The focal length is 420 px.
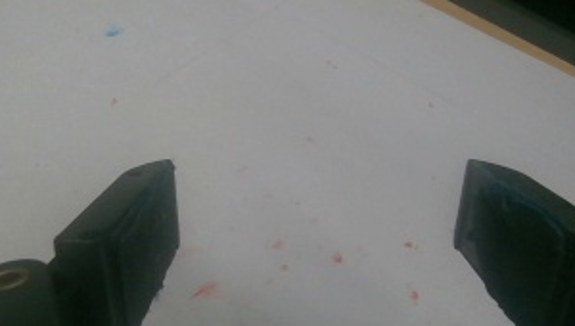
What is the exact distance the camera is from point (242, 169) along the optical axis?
198 millimetres

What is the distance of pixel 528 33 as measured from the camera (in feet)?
4.843

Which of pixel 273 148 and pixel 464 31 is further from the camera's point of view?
pixel 464 31

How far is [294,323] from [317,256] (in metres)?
0.032

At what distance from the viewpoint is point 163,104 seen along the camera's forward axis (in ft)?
0.698

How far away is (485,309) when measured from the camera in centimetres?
18.4

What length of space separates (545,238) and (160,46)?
8.81 inches

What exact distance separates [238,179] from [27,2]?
165 millimetres

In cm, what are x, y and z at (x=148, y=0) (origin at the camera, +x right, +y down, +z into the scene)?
(-9.1, -10.6, 27.3)

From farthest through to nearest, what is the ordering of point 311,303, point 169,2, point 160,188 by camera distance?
point 169,2, point 311,303, point 160,188

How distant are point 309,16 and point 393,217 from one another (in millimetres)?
184

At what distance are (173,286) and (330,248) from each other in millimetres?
69

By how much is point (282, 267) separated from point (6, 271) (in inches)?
4.59

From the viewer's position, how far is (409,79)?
0.982 ft

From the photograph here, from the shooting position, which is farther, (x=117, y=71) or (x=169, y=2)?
(x=169, y=2)

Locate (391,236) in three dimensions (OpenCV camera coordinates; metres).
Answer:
(0.049, 0.035, 0.196)

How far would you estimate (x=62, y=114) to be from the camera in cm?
19.0

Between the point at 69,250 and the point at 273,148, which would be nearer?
the point at 69,250

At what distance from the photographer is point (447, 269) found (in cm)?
19.3

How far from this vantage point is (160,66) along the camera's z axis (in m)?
0.232

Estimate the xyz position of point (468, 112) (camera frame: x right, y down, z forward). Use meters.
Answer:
(0.127, -0.036, 0.294)

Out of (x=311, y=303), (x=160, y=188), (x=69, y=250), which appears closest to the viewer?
(x=69, y=250)

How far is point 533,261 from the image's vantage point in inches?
2.99
